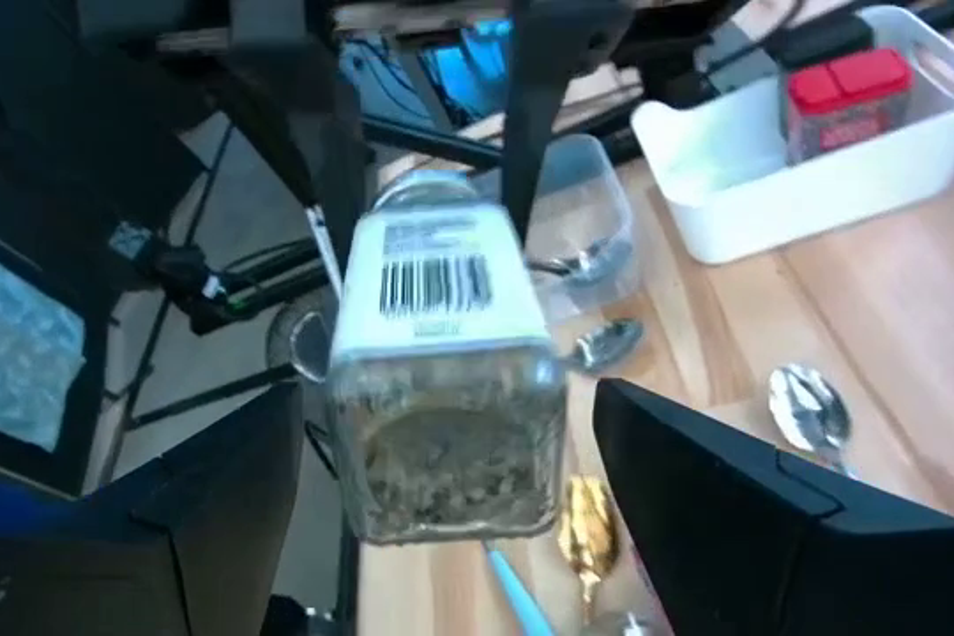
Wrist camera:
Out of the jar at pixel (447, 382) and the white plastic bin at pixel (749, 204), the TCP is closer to the jar.
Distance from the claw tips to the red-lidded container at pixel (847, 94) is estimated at 0.44 m.
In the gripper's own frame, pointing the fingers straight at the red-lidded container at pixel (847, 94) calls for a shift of 0.29 m to the right and 0.06 m up.
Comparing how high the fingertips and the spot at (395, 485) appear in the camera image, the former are higher.
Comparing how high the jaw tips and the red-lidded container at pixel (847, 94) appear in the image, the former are lower.
